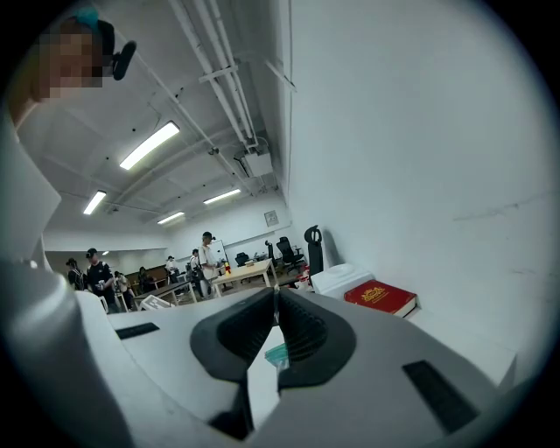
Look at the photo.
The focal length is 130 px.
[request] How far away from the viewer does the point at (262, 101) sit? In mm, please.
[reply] 1690 millimeters or so.
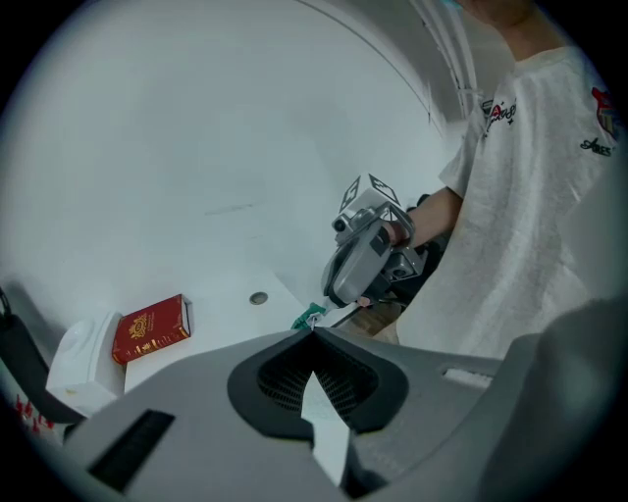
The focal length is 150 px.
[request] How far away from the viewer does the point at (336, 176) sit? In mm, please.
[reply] 668 millimeters or so.
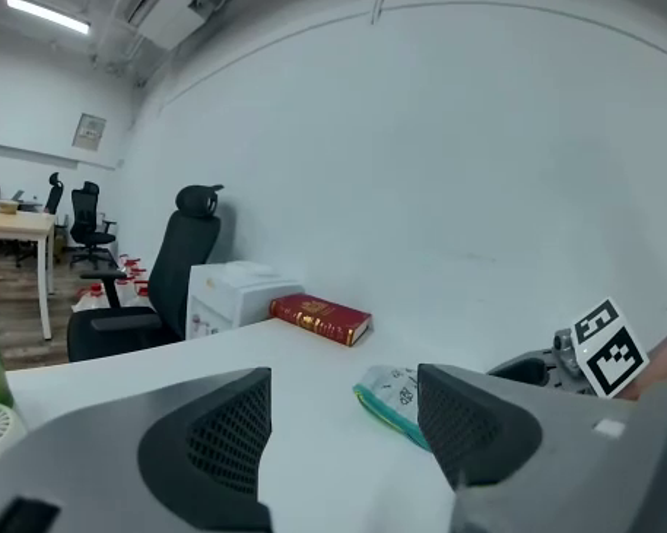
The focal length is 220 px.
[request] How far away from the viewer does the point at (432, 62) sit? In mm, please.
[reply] 577 millimeters or so.
